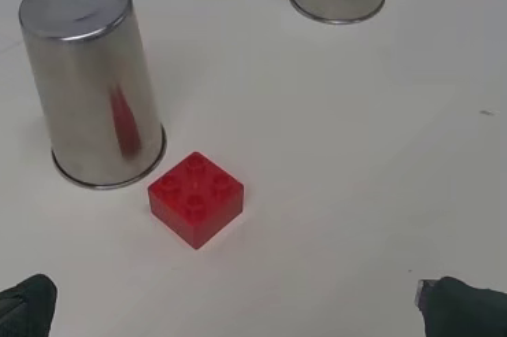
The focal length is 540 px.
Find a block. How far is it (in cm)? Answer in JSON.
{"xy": [196, 197], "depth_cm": 23.8}
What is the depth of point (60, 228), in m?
0.255
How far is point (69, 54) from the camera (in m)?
0.212
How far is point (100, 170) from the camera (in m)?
0.255
